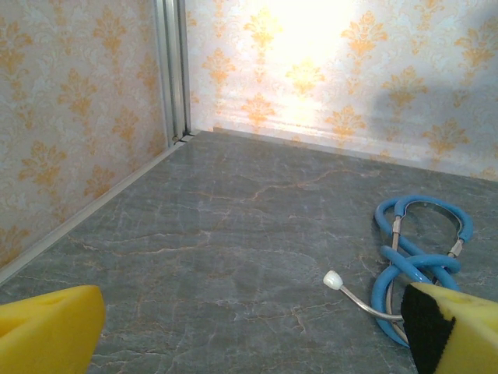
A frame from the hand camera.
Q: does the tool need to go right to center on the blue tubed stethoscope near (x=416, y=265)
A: yep
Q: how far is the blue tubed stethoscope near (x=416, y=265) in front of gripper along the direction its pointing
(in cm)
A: 11.1
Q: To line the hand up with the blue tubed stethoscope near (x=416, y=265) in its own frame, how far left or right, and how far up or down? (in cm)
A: right by 12.5, down by 7.8
